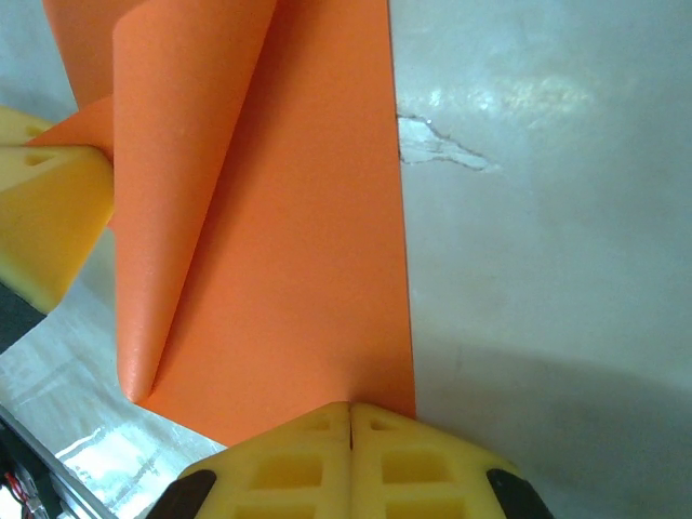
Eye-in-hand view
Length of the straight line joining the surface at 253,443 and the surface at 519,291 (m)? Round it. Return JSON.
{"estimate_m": 0.05}
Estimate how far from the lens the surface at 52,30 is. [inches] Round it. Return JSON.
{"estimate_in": 4}
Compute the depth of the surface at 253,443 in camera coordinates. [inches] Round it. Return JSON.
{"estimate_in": 3}
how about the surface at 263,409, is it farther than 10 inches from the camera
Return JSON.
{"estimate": false}
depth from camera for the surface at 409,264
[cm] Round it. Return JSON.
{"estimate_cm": 7}
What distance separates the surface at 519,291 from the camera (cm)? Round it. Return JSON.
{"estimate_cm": 6}
